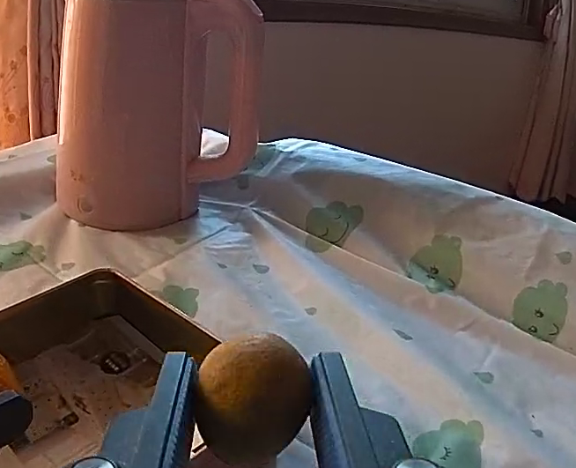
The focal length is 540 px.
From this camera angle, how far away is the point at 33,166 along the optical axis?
0.504m

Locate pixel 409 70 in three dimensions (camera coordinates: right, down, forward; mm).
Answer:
(395, -523, 1656)

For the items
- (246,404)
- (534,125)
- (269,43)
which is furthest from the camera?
(534,125)

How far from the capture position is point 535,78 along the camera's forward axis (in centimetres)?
212.3

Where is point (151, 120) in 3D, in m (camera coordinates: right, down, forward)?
(-0.112, -0.094, 0.428)

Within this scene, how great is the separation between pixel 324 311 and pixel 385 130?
1411 mm

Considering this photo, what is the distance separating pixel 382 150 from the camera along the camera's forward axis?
1.738m

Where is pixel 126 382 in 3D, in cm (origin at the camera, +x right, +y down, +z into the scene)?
(-9.3, 8.7, 29.7)

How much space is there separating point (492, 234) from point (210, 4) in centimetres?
28.9

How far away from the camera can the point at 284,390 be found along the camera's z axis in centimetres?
10.5

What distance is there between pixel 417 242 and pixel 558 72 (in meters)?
2.007

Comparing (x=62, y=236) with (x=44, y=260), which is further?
(x=62, y=236)

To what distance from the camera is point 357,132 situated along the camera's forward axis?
1631 mm

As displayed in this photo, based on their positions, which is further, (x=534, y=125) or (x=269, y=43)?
(x=534, y=125)

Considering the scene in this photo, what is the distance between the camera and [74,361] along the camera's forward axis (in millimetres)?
305

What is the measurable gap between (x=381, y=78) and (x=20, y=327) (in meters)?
1.490

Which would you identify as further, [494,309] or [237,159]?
[237,159]

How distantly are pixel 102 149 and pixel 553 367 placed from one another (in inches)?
15.37

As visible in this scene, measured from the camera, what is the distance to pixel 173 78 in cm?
42.0

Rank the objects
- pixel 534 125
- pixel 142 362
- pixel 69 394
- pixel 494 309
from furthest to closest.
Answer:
pixel 534 125 > pixel 494 309 > pixel 142 362 > pixel 69 394

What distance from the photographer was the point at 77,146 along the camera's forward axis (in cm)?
43.6

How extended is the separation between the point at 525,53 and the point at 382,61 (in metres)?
0.852

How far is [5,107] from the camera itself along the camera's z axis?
933 mm
